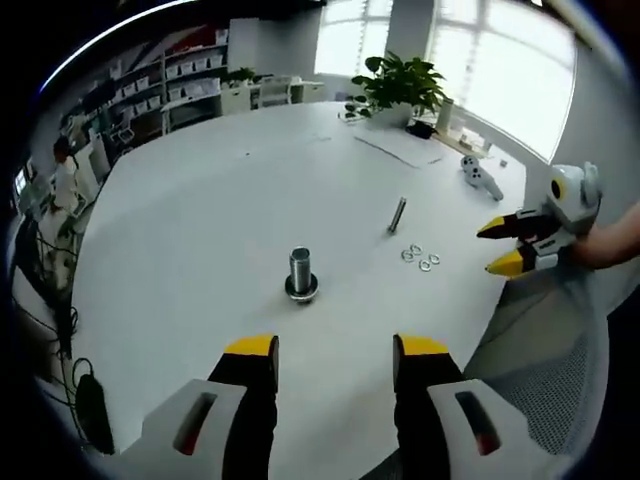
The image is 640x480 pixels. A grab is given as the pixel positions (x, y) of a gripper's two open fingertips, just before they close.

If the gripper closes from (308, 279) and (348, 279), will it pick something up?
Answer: No

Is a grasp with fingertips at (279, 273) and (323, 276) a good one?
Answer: Yes

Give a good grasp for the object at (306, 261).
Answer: [[281, 276], [321, 274]]

